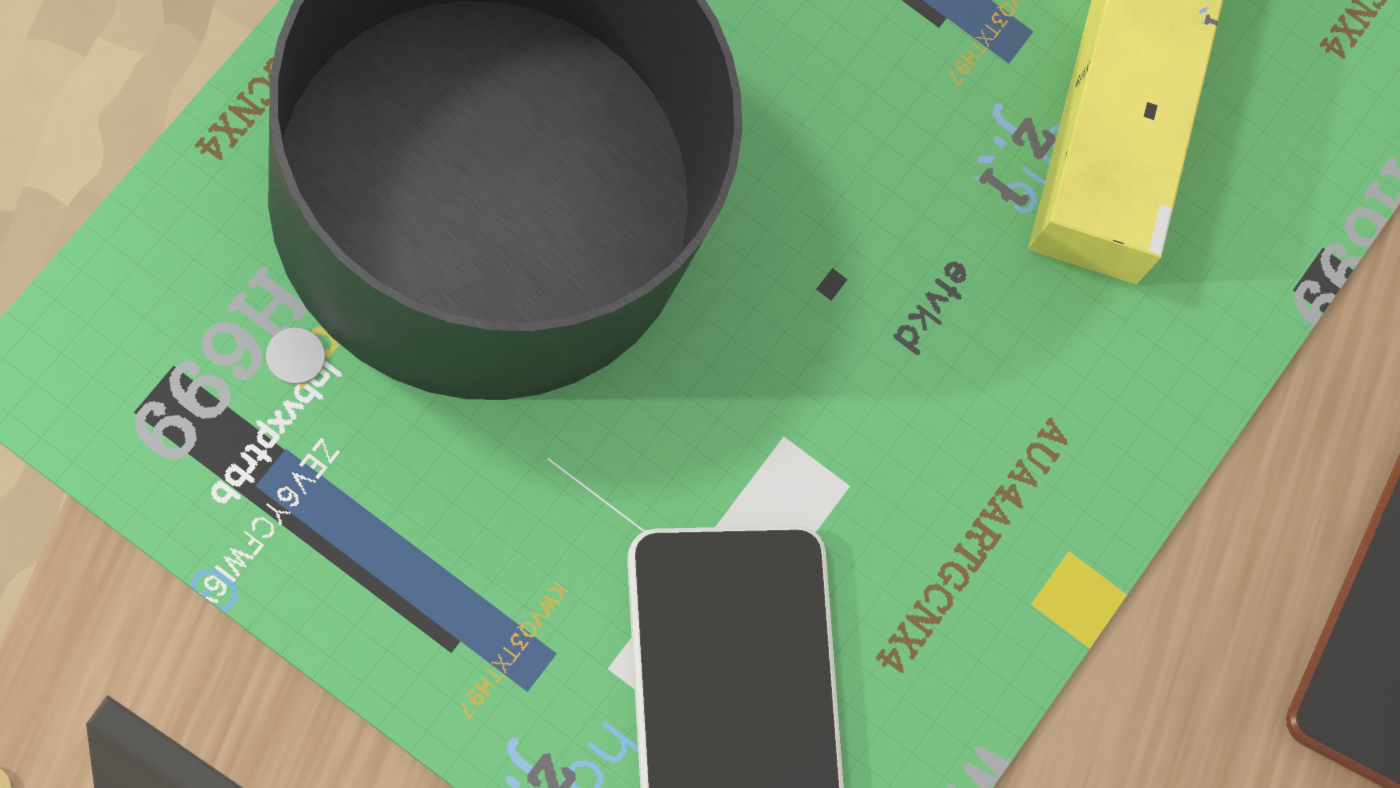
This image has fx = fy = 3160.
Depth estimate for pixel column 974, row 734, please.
about 1.19 meters
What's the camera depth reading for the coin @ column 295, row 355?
about 1.19 meters
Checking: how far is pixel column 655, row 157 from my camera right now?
about 1.23 meters
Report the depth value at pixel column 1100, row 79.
about 1.24 meters
